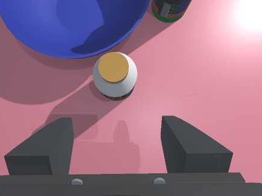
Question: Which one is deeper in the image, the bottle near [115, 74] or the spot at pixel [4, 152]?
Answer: The spot at pixel [4, 152].

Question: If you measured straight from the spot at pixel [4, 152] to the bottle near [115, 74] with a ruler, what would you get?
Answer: Around 0.214m.

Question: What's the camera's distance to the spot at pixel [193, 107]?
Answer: Around 0.341m.

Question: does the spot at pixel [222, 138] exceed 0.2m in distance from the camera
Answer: Yes.

